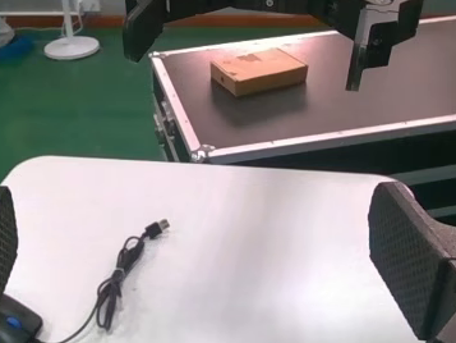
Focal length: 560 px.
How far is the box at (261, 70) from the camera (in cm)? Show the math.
Real size ≈ 26.3 cm
Edge pixels: (215, 81), (301, 62)
Size in the image = sqrt((301 - 215)^2 + (81 - 62)^2) = 88 px
Depth = focal length * real size / size in the image = 560 * 26.3 / 88 = 167.4 cm
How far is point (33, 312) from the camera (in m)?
0.596
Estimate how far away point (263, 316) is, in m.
0.569
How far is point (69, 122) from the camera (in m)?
2.727
